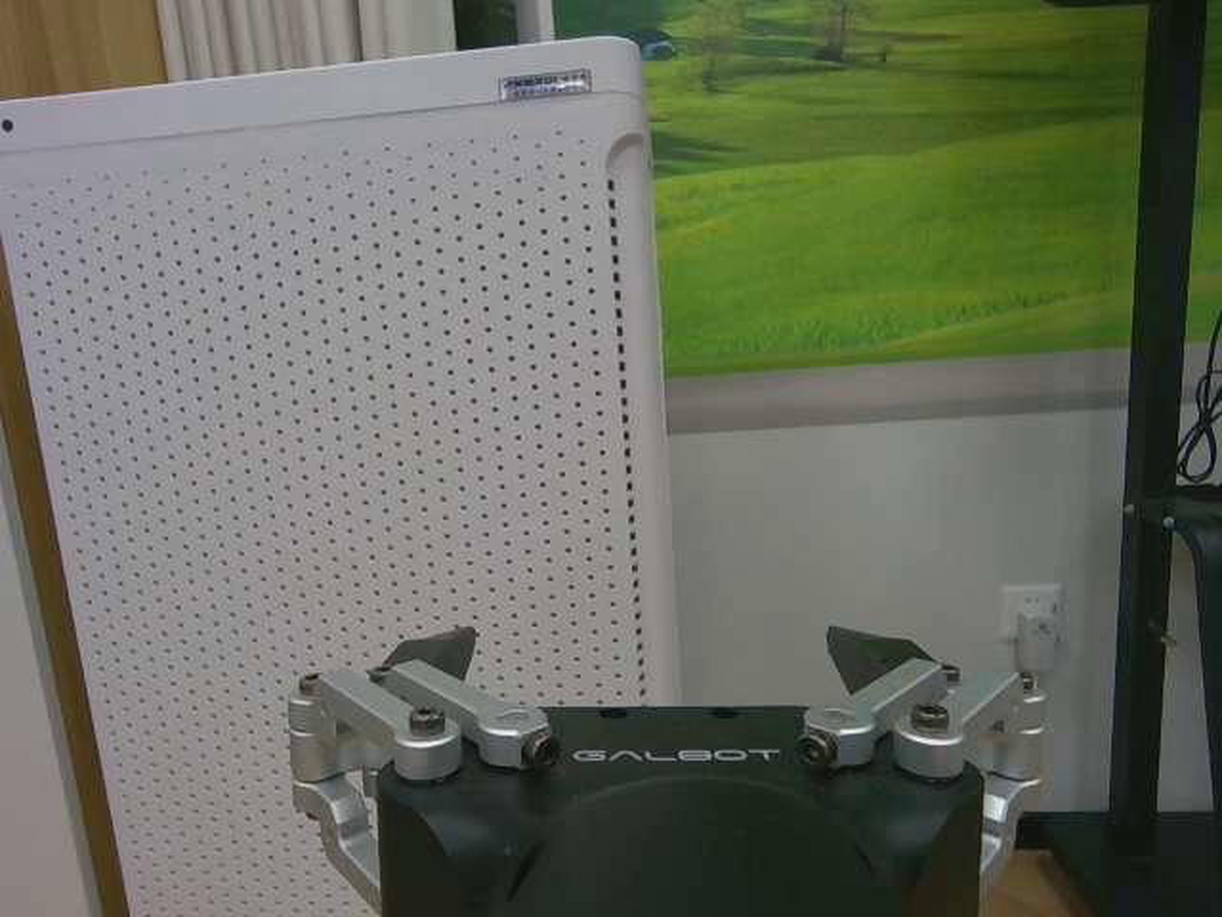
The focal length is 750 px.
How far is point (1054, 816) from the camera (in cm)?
113.7
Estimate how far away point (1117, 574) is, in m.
1.098
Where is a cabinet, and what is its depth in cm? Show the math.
Pixel: (325, 476)
Edge pixels: (56, 520), (666, 456)
Span in the image = √((666 − 56)² + (520 − 456)²) = 613 px
Real span ≈ 54.4 cm
Depth = focal length × real span / span in the image = 750 × 54.4 / 613 = 66.6 cm
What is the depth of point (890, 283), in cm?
105.6
